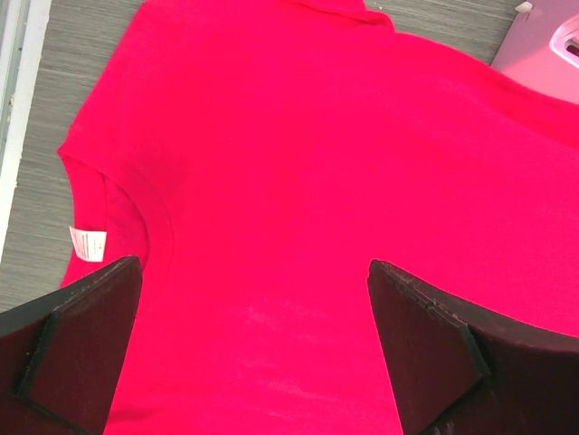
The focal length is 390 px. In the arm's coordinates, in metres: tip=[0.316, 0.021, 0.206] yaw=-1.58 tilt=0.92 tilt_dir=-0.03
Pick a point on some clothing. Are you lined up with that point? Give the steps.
Clothing: at (296, 145)
Spot straight below the gripper: (250, 249)
Error right in the image ≈ 0.039 m
Error up in the image ≈ 0.089 m
Image right, in the arm's axes = (cos(yaw), sin(yaw)) = (cos(-1.58), sin(-1.58)) = (-0.009, -1.000)
Image up, in the arm's axes = (-sin(yaw), cos(yaw)) = (1.000, -0.009)
Move = error right × image right + error up × image up = 0.039 × (-0.009, -1.000) + 0.089 × (1.000, -0.009) = (0.089, -0.040) m
New position = tip + move = (0.316, 0.021) + (0.089, -0.040) = (0.405, -0.019) m
Distance to move = √(0.089² + (-0.040)²) = 0.098 m
Lined up (within 0.02 m)? 0.098 ≥ 0.02, so no
